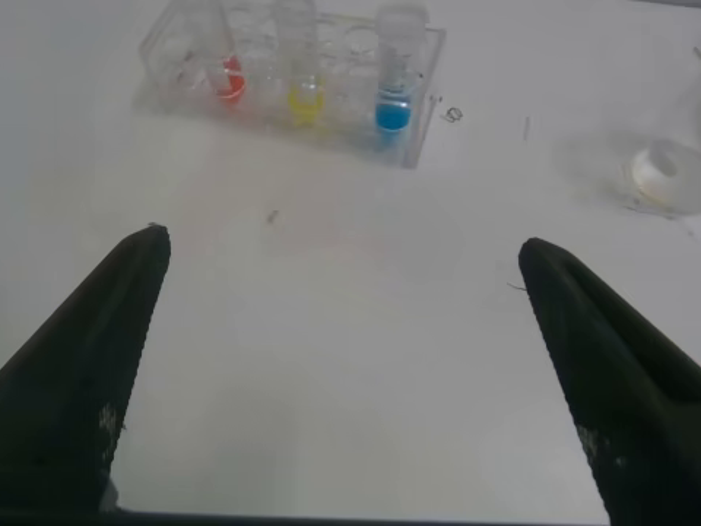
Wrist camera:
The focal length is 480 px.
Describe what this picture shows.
Two dark gripper fingers reach over a white surface, with a clear rack of tubes holding red, yellow and blue liquid at the top and a round whitish object at the right.
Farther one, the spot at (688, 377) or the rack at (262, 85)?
The rack at (262, 85)
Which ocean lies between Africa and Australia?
The Indian Ocean lies between Africa and Australia.
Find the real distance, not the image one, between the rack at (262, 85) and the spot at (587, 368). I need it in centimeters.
40.1 cm
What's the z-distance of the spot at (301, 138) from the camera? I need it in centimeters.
42.4 cm
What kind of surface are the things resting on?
They are resting on a plain white surface with a few small dark marks.
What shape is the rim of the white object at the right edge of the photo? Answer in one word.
Round
